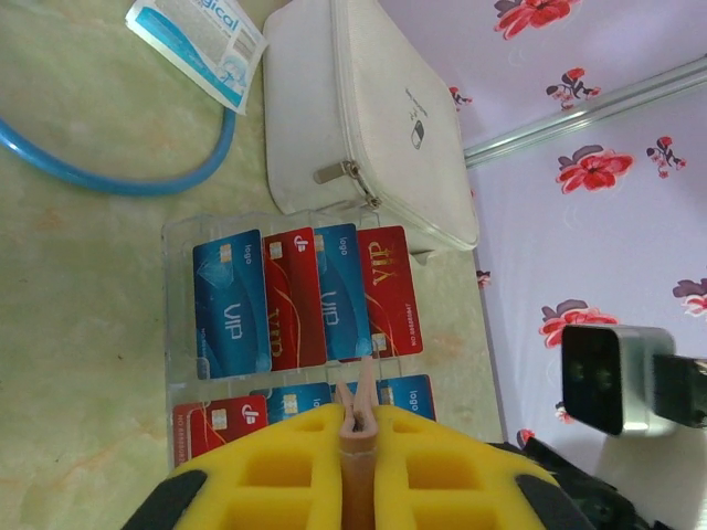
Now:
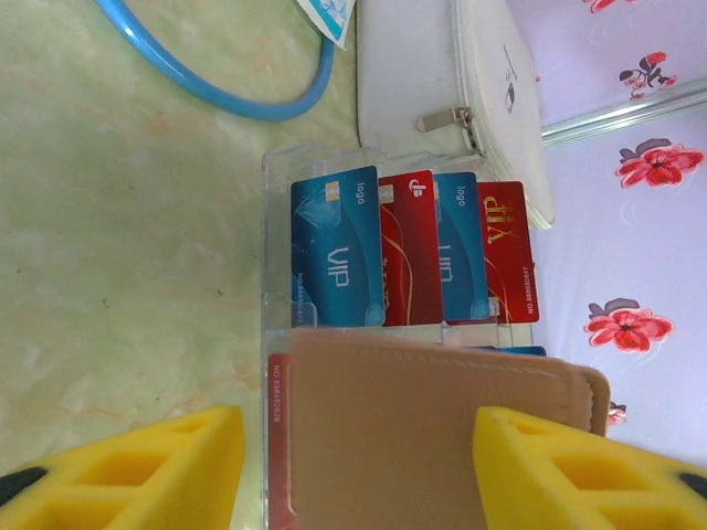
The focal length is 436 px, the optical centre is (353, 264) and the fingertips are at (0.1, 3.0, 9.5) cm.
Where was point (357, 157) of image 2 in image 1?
[250, 219]
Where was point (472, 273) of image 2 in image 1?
[355, 315]
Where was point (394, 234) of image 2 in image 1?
[284, 286]
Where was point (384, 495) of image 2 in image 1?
out of view
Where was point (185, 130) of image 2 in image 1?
[77, 220]
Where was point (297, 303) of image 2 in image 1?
[201, 355]
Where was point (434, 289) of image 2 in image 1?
[318, 334]
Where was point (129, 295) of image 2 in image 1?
[24, 374]
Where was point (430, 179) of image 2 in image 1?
[311, 235]
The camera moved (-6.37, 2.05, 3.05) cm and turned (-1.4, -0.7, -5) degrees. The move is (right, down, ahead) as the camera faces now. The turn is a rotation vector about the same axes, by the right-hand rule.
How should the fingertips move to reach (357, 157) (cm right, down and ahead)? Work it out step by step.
Same point in image 1: (250, 219)
Lens distortion: small
Corrected for the turn = (250, 219) rotated by (1.4, 0.7, 5) degrees = (260, 200)
Disparity in x = 260 - 357 = -97 px
Pixels from centre = 260 - 353 = -93 px
Depth = (focal length × move right - pixels from centre × move ahead) / disparity = (436 × (-6.37) - (-93) × 3.05) / (-97) = (-2777.32 - (-283.65)) / (-97) = -2493.67 / (-97) = 25.7 cm
Right of the camera = (x - centre x) × depth / focal length = (357 - 353) × 25.7 / 436 = 0.2 cm
Down from the camera = (y - centre y) × depth / focal length = (157 - 264) × 25.7 / 436 = -6.3 cm
From the fingertips = (right, down, depth) - fingertips = (0.2, -6.3, 25.7) - (0.1, 3.0, 9.5) = (0.1, -9.3, 16.2) cm
If I closed now, would that point be between the fingertips? no
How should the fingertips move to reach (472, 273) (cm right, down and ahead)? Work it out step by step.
Same point in image 1: (355, 315)
Lens distortion: small
Corrected for the turn = (355, 315) rotated by (1.4, 0.7, 5) degrees = (356, 304)
Disparity in x = 356 - 472 = -116 px
Pixels from centre = 356 - 353 = 3 px
Depth = (focal length × move right - pixels from centre × move ahead) / disparity = (436 × (-6.37) - 3 × 3.05) / (-116) = (-2777.32 - 9.15) / (-116) = -2786.47 / (-116) = 24.0 cm
Right of the camera = (x - centre x) × depth / focal length = (472 - 353) × 24.0 / 436 = 6.6 cm
Down from the camera = (y - centre y) × depth / focal length = (273 - 264) × 24.0 / 436 = 0.5 cm
From the fingertips = (right, down, depth) - fingertips = (6.6, 0.5, 24.0) - (0.1, 3.0, 9.5) = (6.5, -2.5, 14.5) cm
If I closed now, would that point be between the fingertips? no
